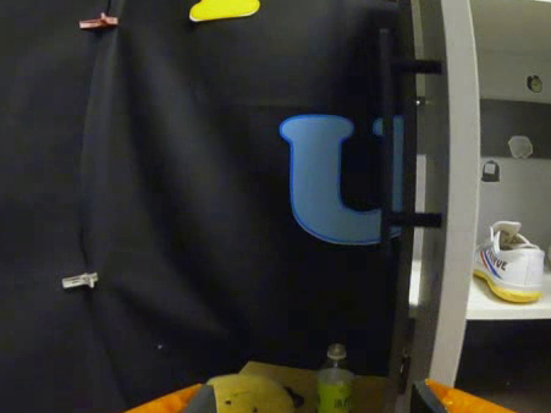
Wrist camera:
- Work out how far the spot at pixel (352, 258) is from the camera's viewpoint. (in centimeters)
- about 83.5 centimeters
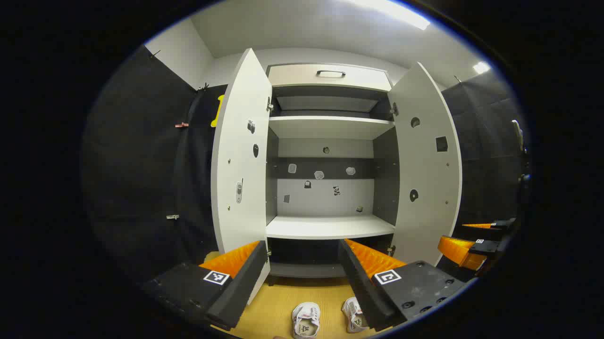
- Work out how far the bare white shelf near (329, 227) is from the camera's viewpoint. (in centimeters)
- about 52.3 centimeters
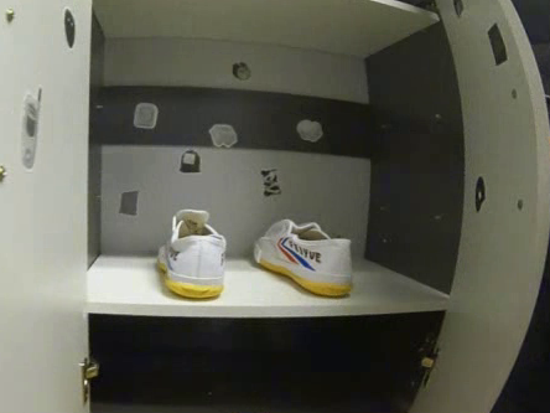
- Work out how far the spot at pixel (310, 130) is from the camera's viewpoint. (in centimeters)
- about 71.4 centimeters
